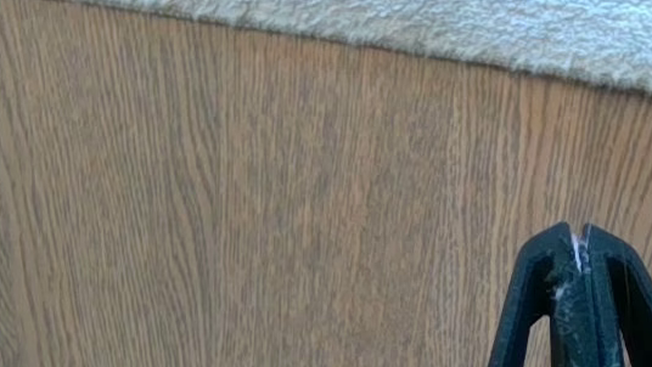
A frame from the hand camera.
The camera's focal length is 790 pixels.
Distance from camera to the surface at column 456, row 164 minus distance to the surface at column 635, row 52: what is it? Give it in inches. Answer in JSON.

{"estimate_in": 2.5}

What's the spatial distance between the surface at column 15, row 261 and the surface at column 473, row 240? Give it in inches. Answer in JSON.

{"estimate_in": 11.3}

How far is the surface at column 139, row 112 from me, looking through this camera? Give it in inches. Answer in JSON.

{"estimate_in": 19.1}

Quick one: the surface at column 15, row 261 nearer the lens than the surface at column 473, row 240? Answer in JSON.

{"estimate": false}

How far is the surface at column 22, row 173 away from the surface at column 456, row 164? Give it in inches. Answer in JSON.

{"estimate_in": 10.1}

If I drew a straight line from the surface at column 139, row 112 to the surface at column 635, row 52, how long would it be? Give it in inches. Answer in JSON.

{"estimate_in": 10.8}

Estimate depth: the surface at column 290, row 288. Give it in inches. Answer in JSON.

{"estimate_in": 19.4}

Give me the range from the camera to the surface at column 22, row 173. Give it in inches. Answer in JSON.

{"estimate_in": 20.4}

